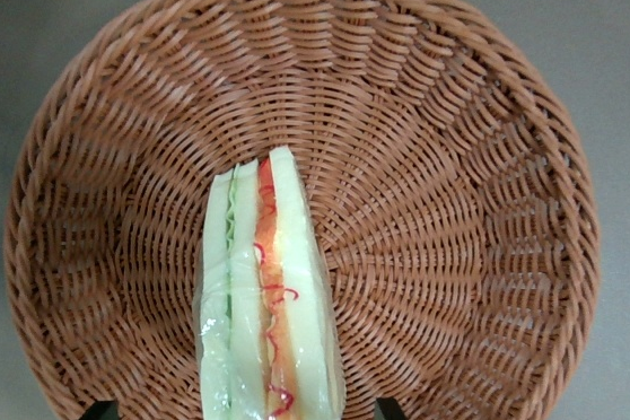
how much further forward from fingertips to the sandwich @ (x=268, y=340)
A rough figure will do. Don't use digits. -> Ten millimetres.
Operator question: how far should I jog the arm left/right and up/down to center on the sandwich @ (x=268, y=340)? A rough figure will do. Don't use digits. -> Left: one millimetre, up: twenty-two millimetres.
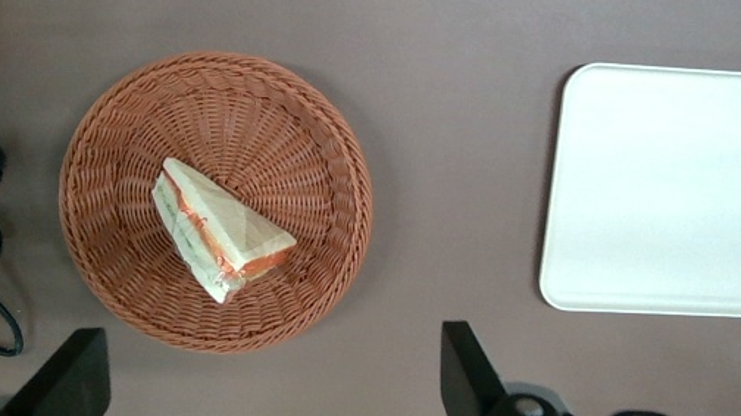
how much further forward from fingertips to the sandwich
A rough figure will do. Don't use digits. -> Three hundred fourteen millimetres.
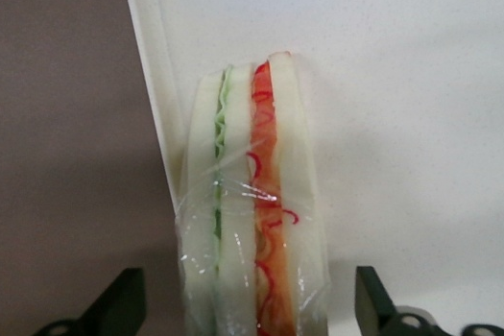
how much further forward from fingertips to the tray @ (x=449, y=109)
A rough figure will do. Don't use digits. -> Thirty-eight millimetres.
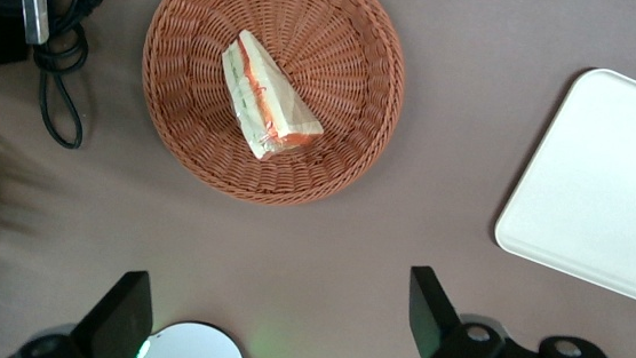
how much further forward from fingertips to the basket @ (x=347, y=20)
A rough figure will do. Don't use digits. -> Three hundred seventy-three millimetres.
